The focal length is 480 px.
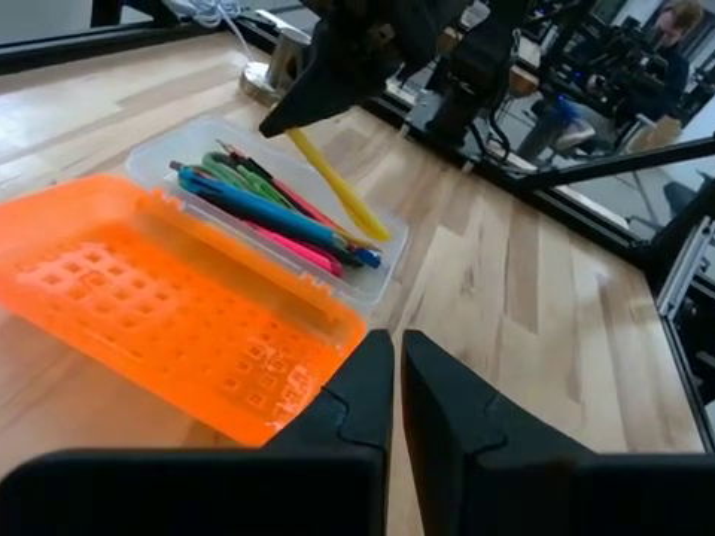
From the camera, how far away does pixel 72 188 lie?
318 mm

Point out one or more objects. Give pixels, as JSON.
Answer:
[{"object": "marker", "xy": [335, 185]}, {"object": "clear tray", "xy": [382, 279]}]

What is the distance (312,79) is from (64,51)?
31.3 centimetres

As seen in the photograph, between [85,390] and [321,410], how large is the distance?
0.241 metres

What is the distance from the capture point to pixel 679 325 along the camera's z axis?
0.748 metres

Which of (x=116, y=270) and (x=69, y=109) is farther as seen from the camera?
(x=69, y=109)

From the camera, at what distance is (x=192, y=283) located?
0.340 meters

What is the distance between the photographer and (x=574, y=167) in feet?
2.291

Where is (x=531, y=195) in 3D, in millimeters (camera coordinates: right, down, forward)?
(268, -111, 743)

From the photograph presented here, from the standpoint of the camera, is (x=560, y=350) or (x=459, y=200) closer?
(x=560, y=350)

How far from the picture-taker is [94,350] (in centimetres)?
23.9

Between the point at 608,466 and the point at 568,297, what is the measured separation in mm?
590

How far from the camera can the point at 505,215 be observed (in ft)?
2.242

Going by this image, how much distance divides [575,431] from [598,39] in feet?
7.395

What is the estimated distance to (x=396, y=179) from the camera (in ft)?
2.023

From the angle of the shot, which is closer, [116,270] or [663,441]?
[116,270]

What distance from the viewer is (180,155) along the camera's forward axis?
1.390 ft

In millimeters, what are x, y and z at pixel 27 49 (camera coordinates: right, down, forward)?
(-312, -206, 453)
